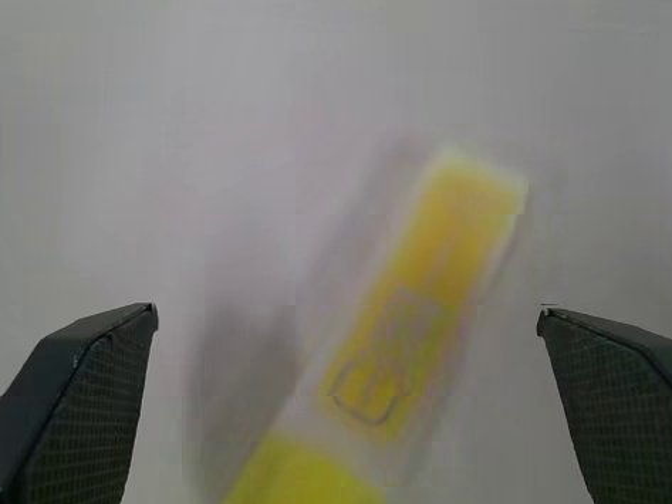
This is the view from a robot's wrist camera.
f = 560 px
Input: Along the viewing direction, how far away is the surface at <127, 425>, in centimeters?
Output: 8.1cm.
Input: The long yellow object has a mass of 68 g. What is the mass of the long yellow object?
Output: The long yellow object has a mass of 68 g.
Input: What's the camera depth reading for the point at <370, 474>, in centimeters?
Output: 9.7cm.
Input: If I'm looking through this camera, how far away is the surface at <445, 358>, in centimeters?
Output: 11.1cm.
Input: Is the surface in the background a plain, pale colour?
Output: Yes, the background surface is a plain, pale grey.
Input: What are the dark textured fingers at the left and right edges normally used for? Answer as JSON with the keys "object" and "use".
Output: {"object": "gripper fingers", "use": "grasping and holding objects"}
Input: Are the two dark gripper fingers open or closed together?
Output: The two gripper fingers are open.
